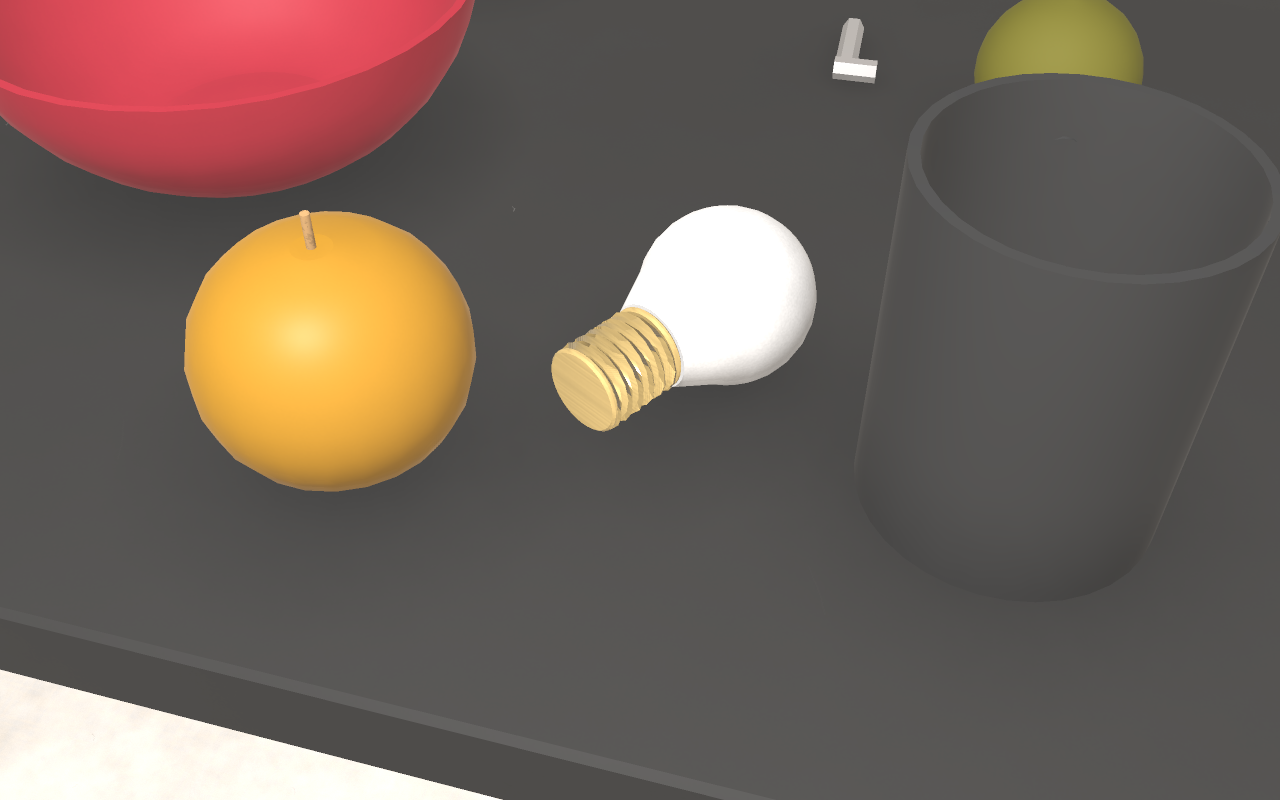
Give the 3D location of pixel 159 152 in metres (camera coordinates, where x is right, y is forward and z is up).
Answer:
(-0.144, 0.398, 0.074)

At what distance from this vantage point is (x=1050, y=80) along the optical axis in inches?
12.63

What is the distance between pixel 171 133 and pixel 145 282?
0.06 metres

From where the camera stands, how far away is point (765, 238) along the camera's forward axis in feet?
1.19

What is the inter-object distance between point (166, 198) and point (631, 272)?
0.17 m

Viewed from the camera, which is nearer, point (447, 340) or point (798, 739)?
point (798, 739)

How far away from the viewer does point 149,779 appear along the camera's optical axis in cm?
117.2

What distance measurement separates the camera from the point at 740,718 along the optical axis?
1.019ft

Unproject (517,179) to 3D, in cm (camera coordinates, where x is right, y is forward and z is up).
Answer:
(-4.3, 46.8, 7.8)

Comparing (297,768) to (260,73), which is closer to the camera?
(260,73)

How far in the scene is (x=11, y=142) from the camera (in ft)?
1.59

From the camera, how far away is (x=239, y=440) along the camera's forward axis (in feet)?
1.08

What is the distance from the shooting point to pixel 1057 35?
17.34 inches

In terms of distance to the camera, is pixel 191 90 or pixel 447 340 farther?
pixel 191 90

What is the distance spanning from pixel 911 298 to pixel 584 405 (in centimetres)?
9.7

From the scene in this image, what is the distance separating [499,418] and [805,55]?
233mm

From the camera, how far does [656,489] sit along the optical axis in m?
0.36
